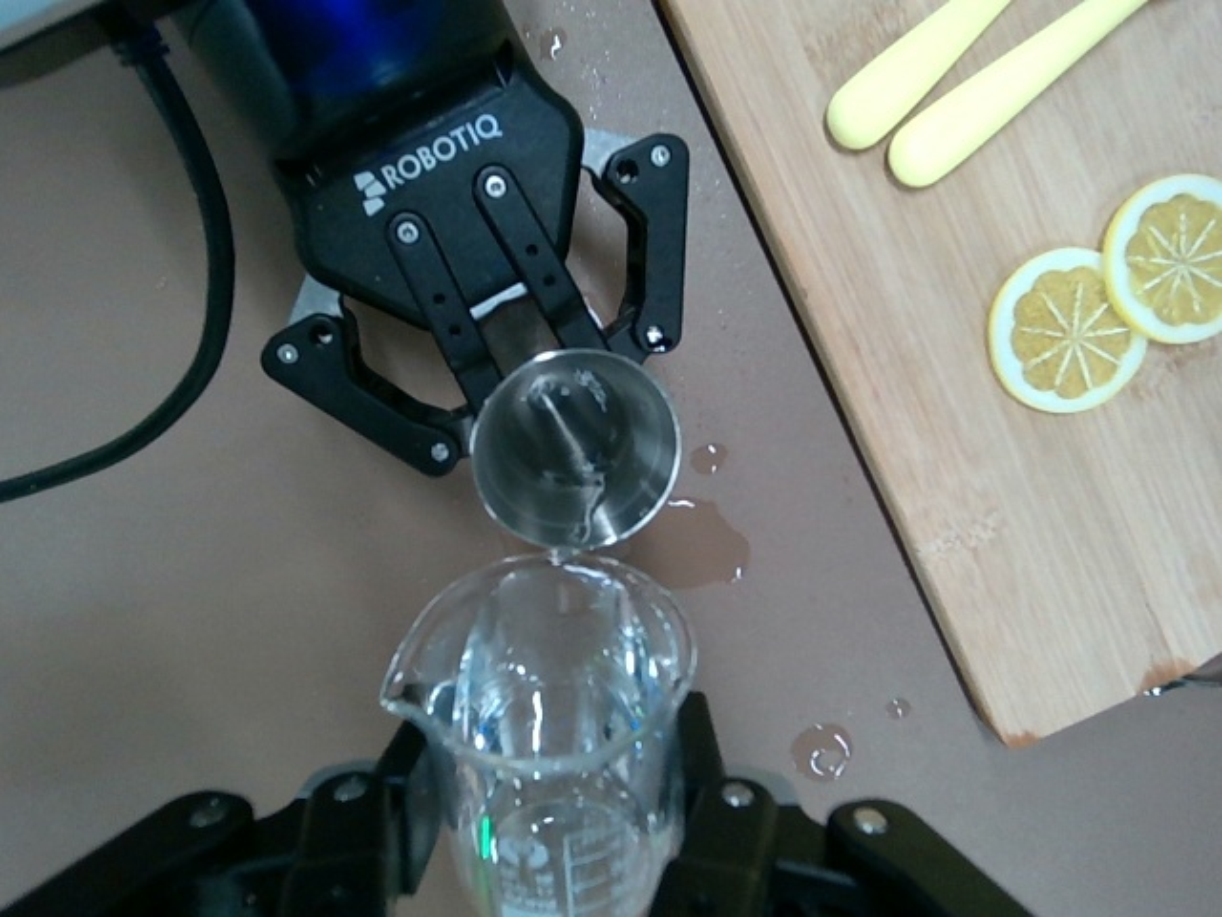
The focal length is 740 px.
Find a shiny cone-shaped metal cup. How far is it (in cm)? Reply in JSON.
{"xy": [575, 440], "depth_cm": 15.7}
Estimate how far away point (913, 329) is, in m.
0.269
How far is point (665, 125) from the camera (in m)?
0.275
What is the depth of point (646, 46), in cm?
27.1
